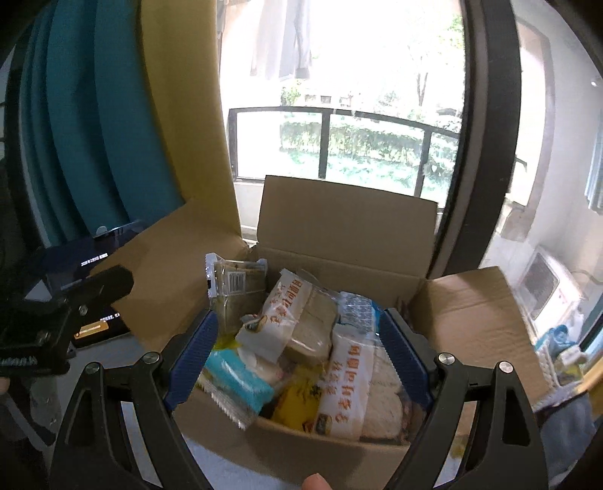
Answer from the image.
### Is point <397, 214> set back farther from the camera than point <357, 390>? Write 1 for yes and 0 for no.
1

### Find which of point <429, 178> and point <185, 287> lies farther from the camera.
Point <429, 178>.

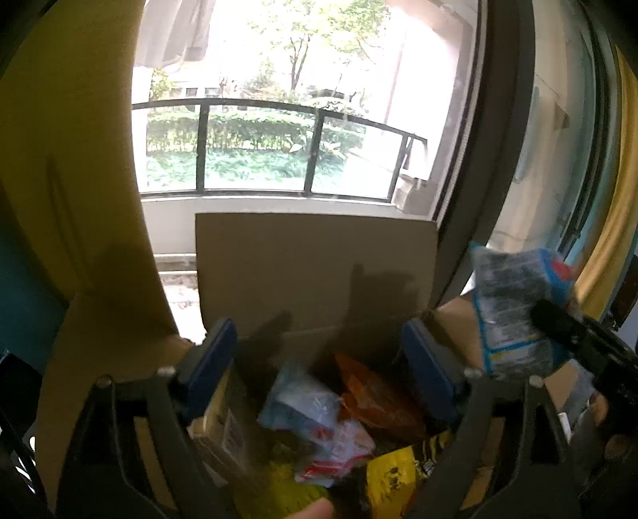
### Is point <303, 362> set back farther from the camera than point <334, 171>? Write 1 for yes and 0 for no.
0

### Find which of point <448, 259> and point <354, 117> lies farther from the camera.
Point <354, 117>.

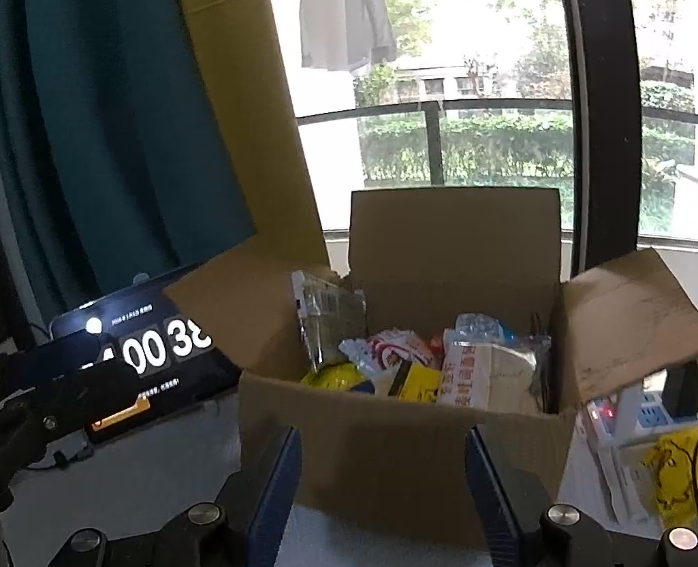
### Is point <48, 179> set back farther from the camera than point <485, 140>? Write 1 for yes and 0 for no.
0

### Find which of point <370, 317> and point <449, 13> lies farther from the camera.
Point <449, 13>.

